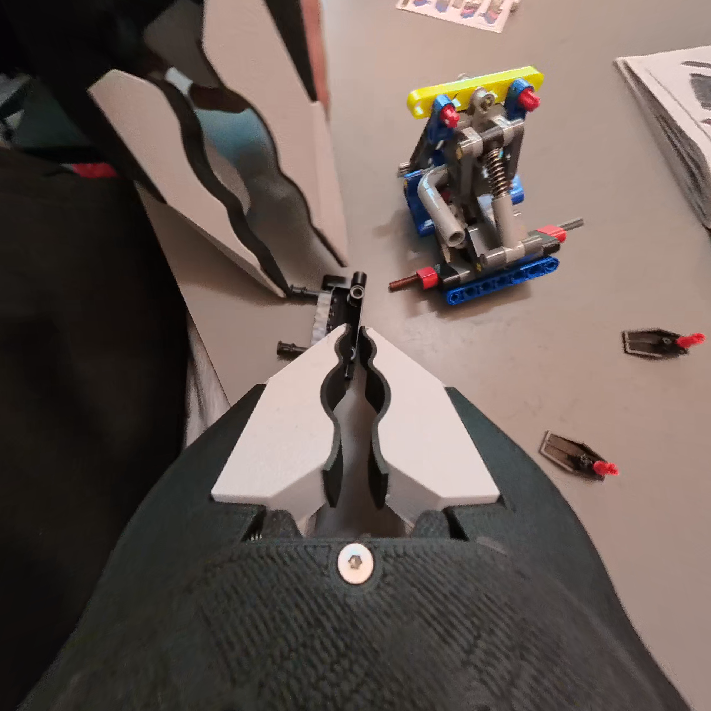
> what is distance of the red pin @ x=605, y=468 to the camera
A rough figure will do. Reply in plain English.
From the lens, the red pin @ x=605, y=468 is about 129 mm away.
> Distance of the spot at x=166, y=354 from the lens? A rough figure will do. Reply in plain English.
The z-distance from the camera to the spot at x=166, y=354 is 178 mm.
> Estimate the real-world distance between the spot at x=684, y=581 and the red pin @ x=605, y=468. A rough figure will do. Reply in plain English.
Measured in 3D, the distance from the spot at x=684, y=581 to the red pin @ x=605, y=468 is 59 mm.
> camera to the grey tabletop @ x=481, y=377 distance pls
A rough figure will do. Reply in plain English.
Measured from the camera, the grey tabletop @ x=481, y=377 is 153 mm away.
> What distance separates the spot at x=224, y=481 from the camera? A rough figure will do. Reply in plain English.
The spot at x=224, y=481 is at a depth of 66 mm.
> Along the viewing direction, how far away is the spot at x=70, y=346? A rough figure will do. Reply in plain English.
The depth at the spot at x=70, y=346 is 146 mm.
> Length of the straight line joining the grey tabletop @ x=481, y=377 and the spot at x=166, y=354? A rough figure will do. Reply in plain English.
Straight-line distance, the grey tabletop @ x=481, y=377 to the spot at x=166, y=354: 180 mm.
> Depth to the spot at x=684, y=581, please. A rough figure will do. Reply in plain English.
The depth at the spot at x=684, y=581 is 128 mm.
